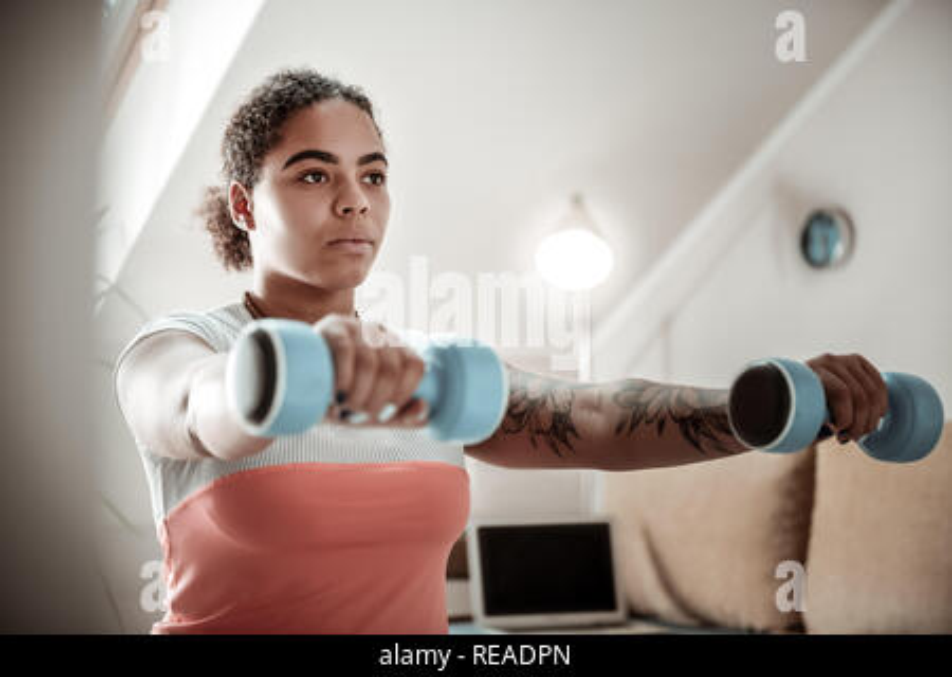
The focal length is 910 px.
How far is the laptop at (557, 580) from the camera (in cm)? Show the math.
Edge pixels: (468, 572), (619, 572)
Actual size ≈ 24.5 cm
Size in pixels = 619 − 468 = 151 px
Distance = focal length × actual size ÷ size in pixels = 910 × 24.5 ÷ 151 = 147.6 cm
